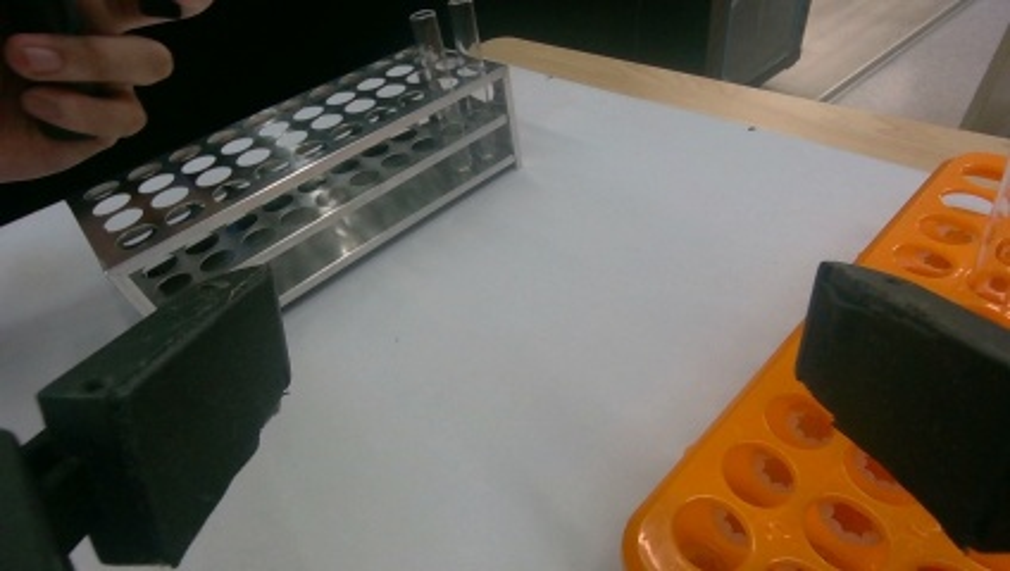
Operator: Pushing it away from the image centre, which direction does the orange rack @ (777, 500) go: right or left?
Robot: Right.
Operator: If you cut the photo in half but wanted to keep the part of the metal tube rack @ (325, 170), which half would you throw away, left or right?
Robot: Right.
